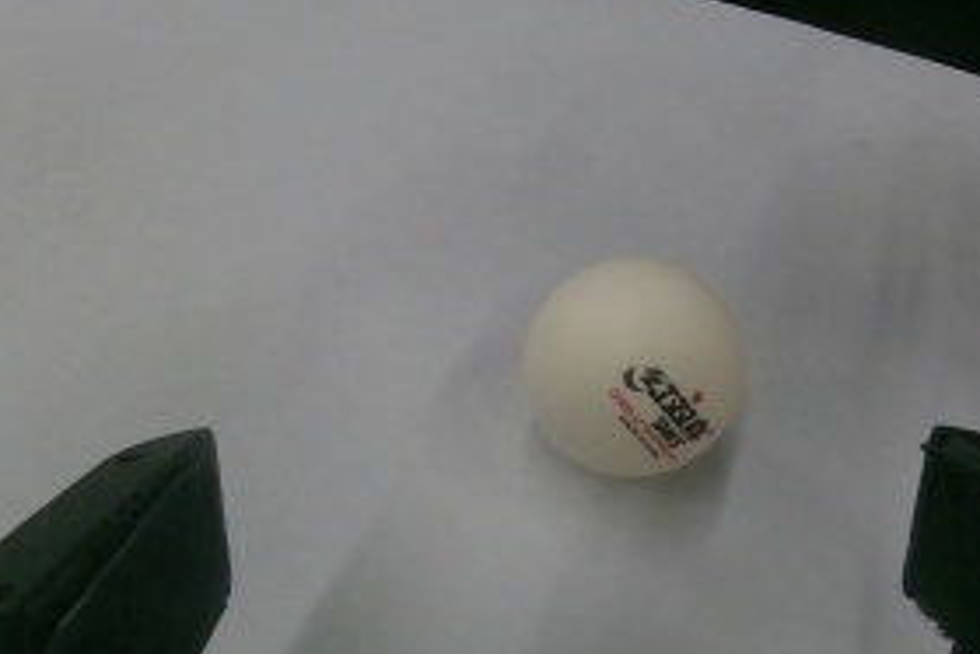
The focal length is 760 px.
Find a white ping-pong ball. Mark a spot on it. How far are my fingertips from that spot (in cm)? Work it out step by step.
Where the fingertips would meet: pixel (551, 463), depth: about 11.4 cm
White ping-pong ball: pixel (631, 361), depth: about 12.2 cm
Forward = object depth - fingertip depth = 12.2 - 11.4 = 0.8 cm
Right of the fingertips: about 1.4 cm
Down from the fingertips: about -1.6 cm
Distance = sqrt(forward^2 + right^2 + down^2) = sqrt(0.8^2 + 1.4^2 + (-1.6)^2) = 2.3 cm
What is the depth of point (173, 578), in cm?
7.8
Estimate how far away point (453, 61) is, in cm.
25.6
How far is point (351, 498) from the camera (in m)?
0.141
